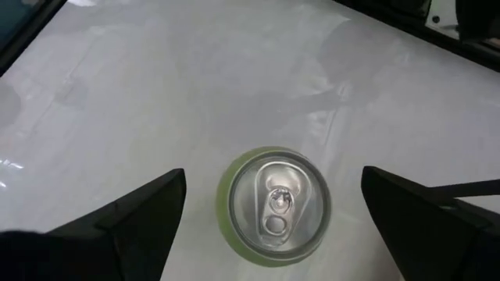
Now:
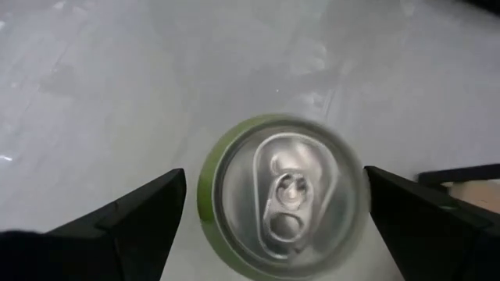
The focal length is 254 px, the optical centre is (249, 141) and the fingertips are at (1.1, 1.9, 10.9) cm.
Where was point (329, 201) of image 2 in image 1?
[305, 209]
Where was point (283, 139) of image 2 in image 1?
[276, 165]
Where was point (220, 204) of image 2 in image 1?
[232, 209]
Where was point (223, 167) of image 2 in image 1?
[234, 183]
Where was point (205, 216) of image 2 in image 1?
[221, 218]
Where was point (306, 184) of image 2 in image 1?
[290, 197]
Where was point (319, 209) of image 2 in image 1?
[298, 214]
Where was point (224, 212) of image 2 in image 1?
[235, 214]
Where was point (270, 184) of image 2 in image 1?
[266, 196]
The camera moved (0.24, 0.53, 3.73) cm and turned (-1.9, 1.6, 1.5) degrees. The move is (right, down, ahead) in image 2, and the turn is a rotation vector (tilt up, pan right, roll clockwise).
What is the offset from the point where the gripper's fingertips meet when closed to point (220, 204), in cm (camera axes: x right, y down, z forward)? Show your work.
In image 1: (232, 209)
Lens distortion: small
With the camera's turn undone = (232, 209) rotated by (1.9, -1.6, -1.5) degrees = (227, 201)
Shift in x = 227 - 220 = 7 px, too small to triangulate
Estimated depth ≈ 9.1 cm
Right of the camera = (x - centre x) × depth / focal length = (220 - 249) × 9.1 / 254 = -1.0 cm
Down from the camera = (y - centre y) × depth / focal length = (204 - 141) × 9.1 / 254 = 2.3 cm
From the fingertips = (right, down, depth) - fingertips = (-1.0, 2.3, 9.1) - (1.1, 1.9, 10.9) = (-2.1, 0.4, -1.8) cm
Would closing now pinch that exact spot? maybe
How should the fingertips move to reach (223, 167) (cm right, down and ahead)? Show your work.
In image 1: (234, 183)
Lens distortion: small
With the camera's turn undone = (234, 183) rotated by (1.9, -1.6, -1.5) degrees = (228, 175)
Shift in y = 175 - 167 = 8 px, too small to triangulate
Estimated depth ≈ 9.3 cm
Right of the camera = (x - centre x) × depth / focal length = (223 - 249) × 9.3 / 254 = -1.0 cm
Down from the camera = (y - centre y) × depth / focal length = (167 - 141) × 9.3 / 254 = 1.0 cm
From the fingertips = (right, down, depth) - fingertips = (-1.0, 1.0, 9.3) - (1.1, 1.9, 10.9) = (-2.1, -0.9, -1.6) cm
Would closing now pinch that exact spot? maybe
